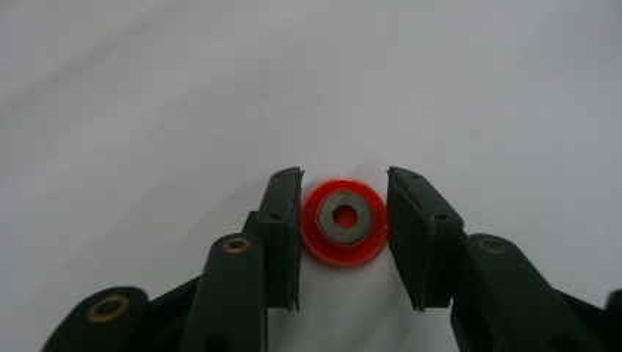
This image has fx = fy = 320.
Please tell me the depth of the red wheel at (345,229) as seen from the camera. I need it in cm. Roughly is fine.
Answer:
Approx. 9 cm.
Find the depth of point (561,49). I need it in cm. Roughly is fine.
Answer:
Approx. 15 cm.
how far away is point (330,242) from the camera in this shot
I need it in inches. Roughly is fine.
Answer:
Approx. 4 in.
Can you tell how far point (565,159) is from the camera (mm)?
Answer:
Approx. 125 mm.
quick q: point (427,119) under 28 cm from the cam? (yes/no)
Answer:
Yes.
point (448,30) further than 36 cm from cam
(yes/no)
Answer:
No.
